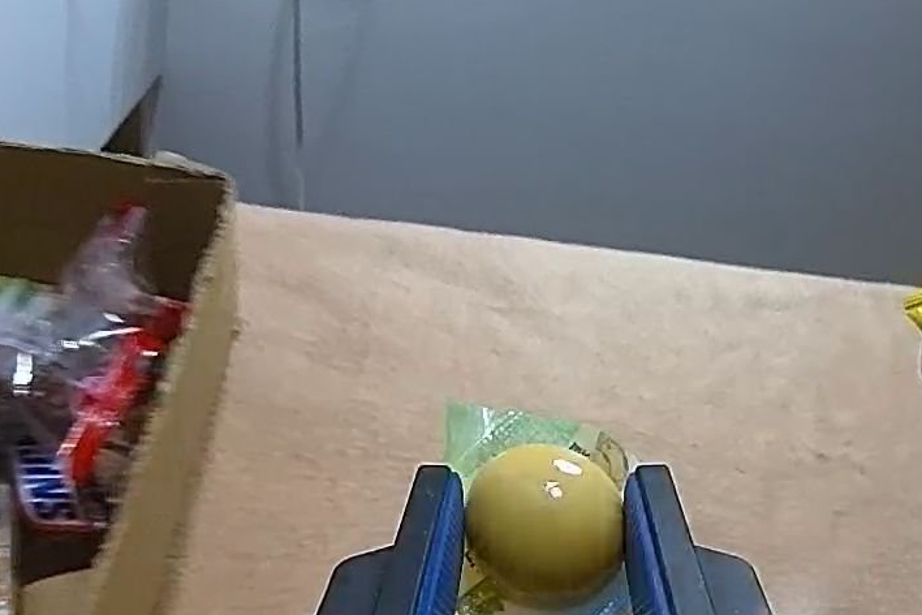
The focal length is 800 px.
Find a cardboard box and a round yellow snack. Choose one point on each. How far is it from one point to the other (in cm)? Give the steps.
Cardboard box: pixel (5, 209), depth: about 26.3 cm
Round yellow snack: pixel (541, 508), depth: about 11.2 cm
Gap in the image plane: about 22.0 cm
Depth gap = 26.3 - 11.2 = 15.1 cm
Distance = sqrt(gap in the image plane^2 + depth gap^2) = sqrt(22.0^2 + 15.1^2) = 26.7 cm
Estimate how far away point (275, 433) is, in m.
0.259
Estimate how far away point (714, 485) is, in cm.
28.2
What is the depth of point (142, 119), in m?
0.721
